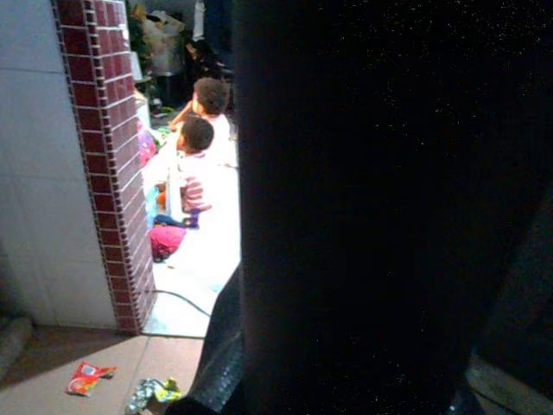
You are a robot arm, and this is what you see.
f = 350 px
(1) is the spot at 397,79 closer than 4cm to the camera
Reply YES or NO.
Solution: NO.
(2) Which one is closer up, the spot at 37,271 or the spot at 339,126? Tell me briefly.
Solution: Going with the spot at 339,126.
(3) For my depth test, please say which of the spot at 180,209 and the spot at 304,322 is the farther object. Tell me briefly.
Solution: The spot at 180,209 is the farther one.
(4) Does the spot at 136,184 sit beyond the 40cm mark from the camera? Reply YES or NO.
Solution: YES.
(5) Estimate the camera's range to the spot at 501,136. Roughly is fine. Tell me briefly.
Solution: Roughly 6cm.
